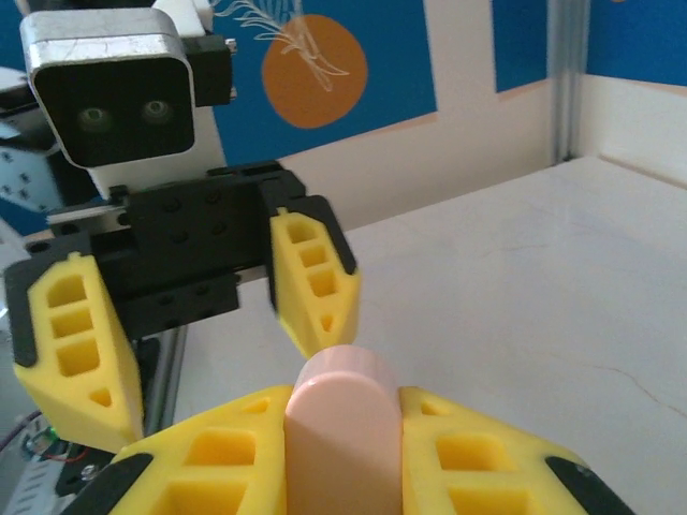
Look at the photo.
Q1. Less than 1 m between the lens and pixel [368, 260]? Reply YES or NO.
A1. YES

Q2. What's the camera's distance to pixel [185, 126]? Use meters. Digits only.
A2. 0.141

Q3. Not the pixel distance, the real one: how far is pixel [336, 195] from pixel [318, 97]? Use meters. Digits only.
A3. 0.169

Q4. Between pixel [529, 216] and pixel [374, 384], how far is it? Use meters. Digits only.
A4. 0.604

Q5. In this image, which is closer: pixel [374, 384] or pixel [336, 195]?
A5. pixel [374, 384]

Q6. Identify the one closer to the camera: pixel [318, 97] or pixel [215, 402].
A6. pixel [215, 402]

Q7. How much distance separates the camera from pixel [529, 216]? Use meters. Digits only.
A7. 0.608

